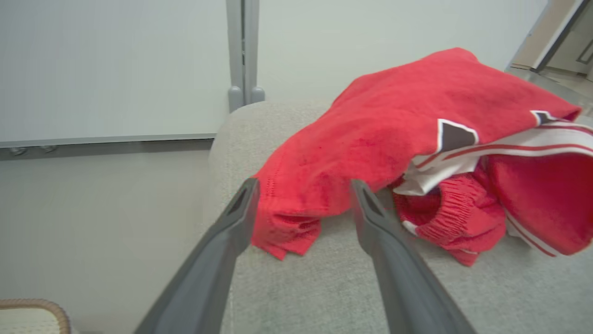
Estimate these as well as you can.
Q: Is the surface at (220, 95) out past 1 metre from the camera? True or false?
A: False
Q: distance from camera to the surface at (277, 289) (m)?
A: ~0.164 metres
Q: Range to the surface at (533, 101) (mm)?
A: ~153 millimetres
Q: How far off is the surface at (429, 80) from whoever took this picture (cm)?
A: ~16.8 centimetres
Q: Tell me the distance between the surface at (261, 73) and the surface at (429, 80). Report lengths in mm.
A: ~574 millimetres
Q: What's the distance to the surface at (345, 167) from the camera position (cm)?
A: ~15.2 centimetres
